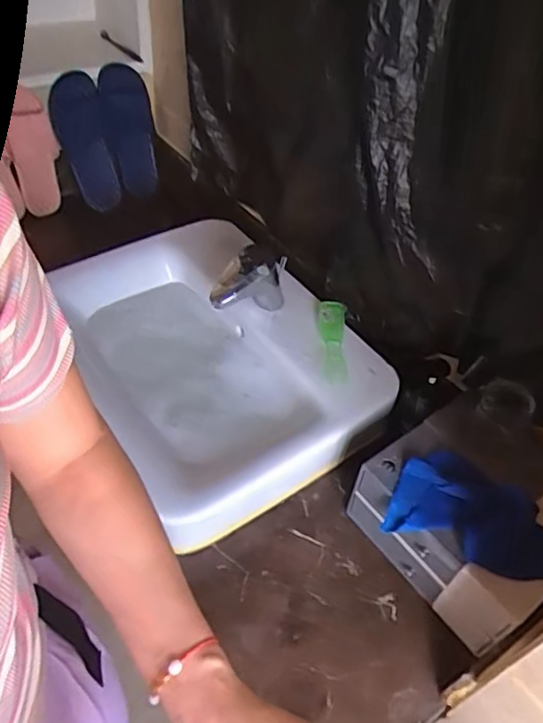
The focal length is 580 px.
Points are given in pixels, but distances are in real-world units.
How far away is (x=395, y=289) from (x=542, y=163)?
1.072ft

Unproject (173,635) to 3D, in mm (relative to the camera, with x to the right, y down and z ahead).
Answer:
(-66, 185, 391)

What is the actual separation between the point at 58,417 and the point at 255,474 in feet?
1.32

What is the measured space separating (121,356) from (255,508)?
350 millimetres

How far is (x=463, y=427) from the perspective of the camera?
2.587 ft

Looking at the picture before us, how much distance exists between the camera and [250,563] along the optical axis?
0.79 metres

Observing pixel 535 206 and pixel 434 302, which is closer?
pixel 535 206

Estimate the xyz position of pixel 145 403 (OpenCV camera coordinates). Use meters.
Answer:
(-0.196, 0.065, 0.901)

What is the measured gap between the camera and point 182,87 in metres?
1.25

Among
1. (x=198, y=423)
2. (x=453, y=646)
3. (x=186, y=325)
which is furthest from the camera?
(x=186, y=325)

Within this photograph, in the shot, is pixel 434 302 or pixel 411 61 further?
pixel 434 302

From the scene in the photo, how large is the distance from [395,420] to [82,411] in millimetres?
602

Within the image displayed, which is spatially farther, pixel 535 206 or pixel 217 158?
pixel 217 158

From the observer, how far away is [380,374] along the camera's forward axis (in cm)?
91.1

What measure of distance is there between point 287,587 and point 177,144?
97.3cm

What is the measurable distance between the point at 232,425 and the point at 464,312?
1.204 ft

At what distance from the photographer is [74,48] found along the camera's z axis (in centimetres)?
138.4

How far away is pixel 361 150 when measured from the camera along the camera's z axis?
768 mm

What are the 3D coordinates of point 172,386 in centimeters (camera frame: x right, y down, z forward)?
(-15.8, 4.0, 92.8)

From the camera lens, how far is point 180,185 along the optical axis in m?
1.32

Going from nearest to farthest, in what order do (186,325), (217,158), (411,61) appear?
(411,61)
(186,325)
(217,158)

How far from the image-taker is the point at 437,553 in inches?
27.14

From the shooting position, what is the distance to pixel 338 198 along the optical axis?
0.88 m
